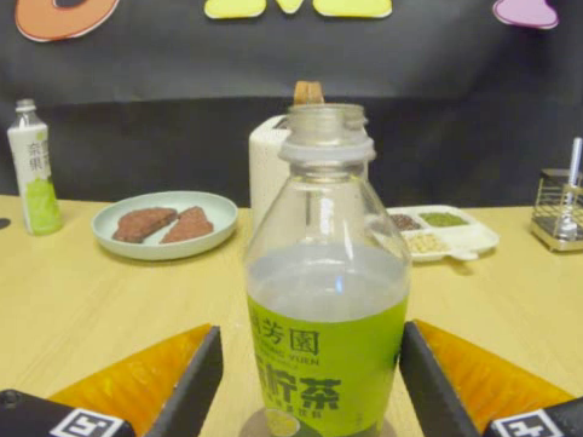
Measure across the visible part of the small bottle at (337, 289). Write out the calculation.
True span ≈ 5.6 cm
Edges: (247, 289), (408, 289)
Span in the image = 408 - 247 = 161 px
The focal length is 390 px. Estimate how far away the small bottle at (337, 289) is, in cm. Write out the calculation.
Distance from the camera = focal length × true span / span in the image = 390 × 5.6 / 161 = 13.6 cm
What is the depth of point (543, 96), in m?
0.678
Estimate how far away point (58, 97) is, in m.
0.630
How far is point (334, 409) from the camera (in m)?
0.128
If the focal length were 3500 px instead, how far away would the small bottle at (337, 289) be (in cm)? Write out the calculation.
Distance from the camera = focal length × true span / span in the image = 3500 × 5.6 / 161 = 121.7 cm
